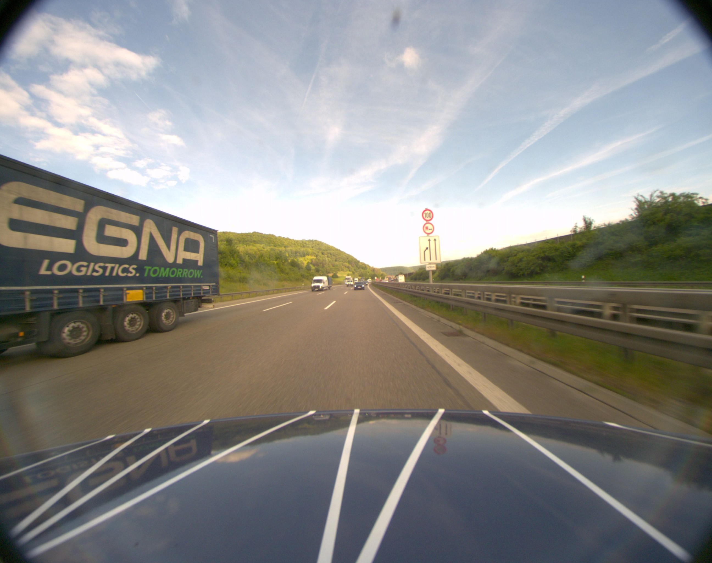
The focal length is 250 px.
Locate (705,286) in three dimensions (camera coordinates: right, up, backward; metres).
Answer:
(22.00, -0.11, -15.79)

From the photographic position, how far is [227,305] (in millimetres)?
19482

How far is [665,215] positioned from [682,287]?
14.2m

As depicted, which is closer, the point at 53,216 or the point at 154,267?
the point at 53,216

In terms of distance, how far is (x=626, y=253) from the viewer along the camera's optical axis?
25.0m

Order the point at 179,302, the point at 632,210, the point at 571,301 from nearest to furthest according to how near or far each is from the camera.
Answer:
1. the point at 571,301
2. the point at 179,302
3. the point at 632,210

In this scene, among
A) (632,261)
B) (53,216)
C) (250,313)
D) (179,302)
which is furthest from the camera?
(632,261)

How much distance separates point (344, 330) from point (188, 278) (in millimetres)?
6198

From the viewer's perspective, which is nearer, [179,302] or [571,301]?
[571,301]

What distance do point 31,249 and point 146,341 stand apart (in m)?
3.68

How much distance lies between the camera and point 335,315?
12323 millimetres

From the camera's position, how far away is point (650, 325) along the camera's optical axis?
4.26 m

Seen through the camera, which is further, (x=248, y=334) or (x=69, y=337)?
(x=248, y=334)

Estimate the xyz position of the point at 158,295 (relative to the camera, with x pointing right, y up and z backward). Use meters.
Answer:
(-6.32, -0.35, -7.94)

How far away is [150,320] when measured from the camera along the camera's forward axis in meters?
7.70

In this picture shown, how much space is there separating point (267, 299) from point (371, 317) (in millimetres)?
16918

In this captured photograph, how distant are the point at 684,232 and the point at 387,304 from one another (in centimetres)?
2967

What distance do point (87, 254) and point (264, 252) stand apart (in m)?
66.2

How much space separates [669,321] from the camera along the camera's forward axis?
281 cm

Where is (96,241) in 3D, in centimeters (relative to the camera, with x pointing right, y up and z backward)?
(-642, 105, -616)

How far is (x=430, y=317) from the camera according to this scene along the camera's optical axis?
1017 centimetres

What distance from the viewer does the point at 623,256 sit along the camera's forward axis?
26.5 meters

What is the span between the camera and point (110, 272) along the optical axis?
254 inches
